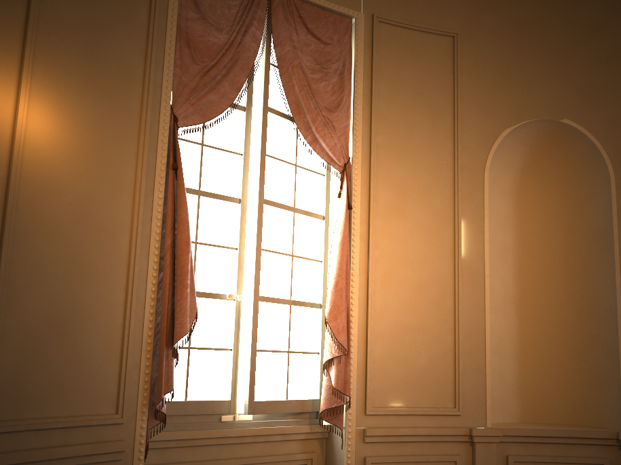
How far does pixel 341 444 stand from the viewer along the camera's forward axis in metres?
3.84

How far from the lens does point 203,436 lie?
11.3 ft

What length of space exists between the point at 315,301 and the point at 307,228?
1.65 feet

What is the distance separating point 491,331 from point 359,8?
2.55m

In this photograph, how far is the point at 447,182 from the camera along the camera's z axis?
434 cm

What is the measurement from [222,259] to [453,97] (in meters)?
2.12

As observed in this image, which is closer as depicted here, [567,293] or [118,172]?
[118,172]

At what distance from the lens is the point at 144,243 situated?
318 centimetres

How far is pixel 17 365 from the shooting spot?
2.58m

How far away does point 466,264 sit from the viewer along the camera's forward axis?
167 inches

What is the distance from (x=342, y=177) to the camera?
410cm

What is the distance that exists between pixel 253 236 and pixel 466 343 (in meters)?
1.65

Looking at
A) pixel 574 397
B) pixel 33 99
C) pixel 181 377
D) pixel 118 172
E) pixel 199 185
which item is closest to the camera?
pixel 33 99

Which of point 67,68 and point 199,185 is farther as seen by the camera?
point 199,185

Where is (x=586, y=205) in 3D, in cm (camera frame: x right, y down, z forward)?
(213, -21, 460)

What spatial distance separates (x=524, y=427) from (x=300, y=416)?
5.22ft

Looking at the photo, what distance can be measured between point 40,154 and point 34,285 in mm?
592

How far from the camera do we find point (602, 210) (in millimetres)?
4445

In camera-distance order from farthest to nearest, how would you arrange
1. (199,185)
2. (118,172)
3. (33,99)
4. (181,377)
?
(199,185) → (181,377) → (118,172) → (33,99)

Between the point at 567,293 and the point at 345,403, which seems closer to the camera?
the point at 345,403

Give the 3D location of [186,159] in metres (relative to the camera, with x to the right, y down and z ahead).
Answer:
(-0.75, -0.44, 3.71)

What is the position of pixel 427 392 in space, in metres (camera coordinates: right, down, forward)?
(0.79, 1.08, 3.98)

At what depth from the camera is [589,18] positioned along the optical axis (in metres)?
4.65
